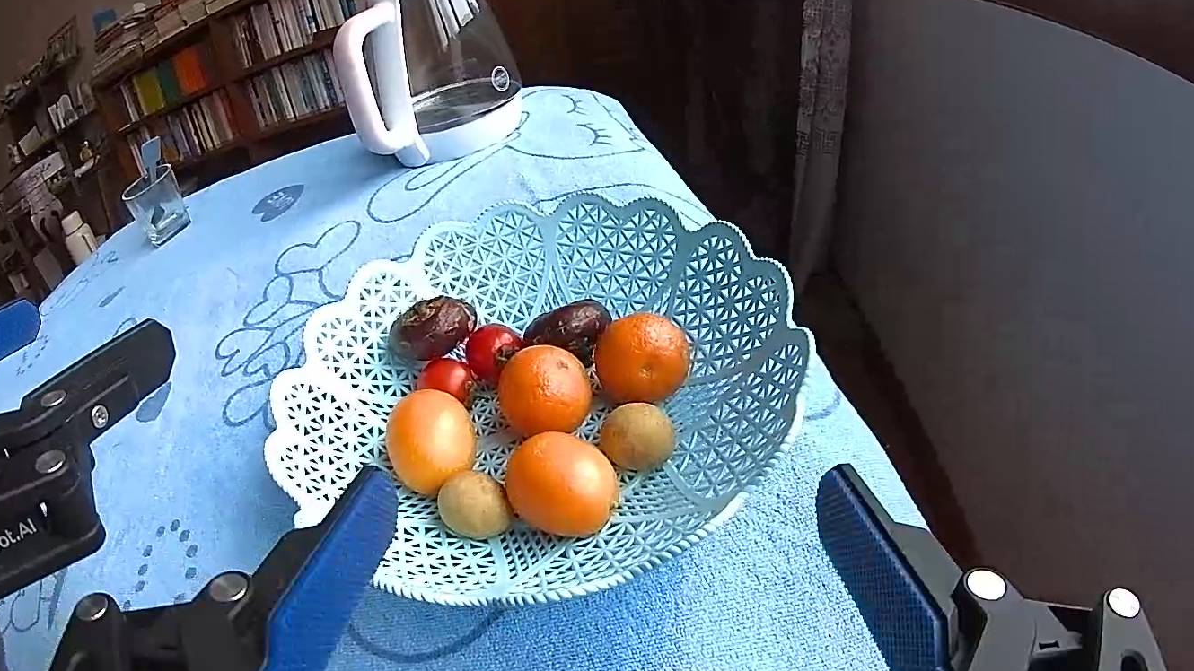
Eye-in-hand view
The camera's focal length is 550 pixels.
Compare the depth of the white handle and the dark purple fruit at column 435, row 326. Which is farther? Reply in plain English.
The white handle, it's more distant.
Longest visible extent of the dark purple fruit at column 435, row 326? Measure in cm. Reply in plain English.
Roughly 4.0 cm at its longest.
Which one is closer to the lens, the light blue lattice fruit basket or the red fruit at column 490, row 345, in this image? Reply in plain English.
the red fruit
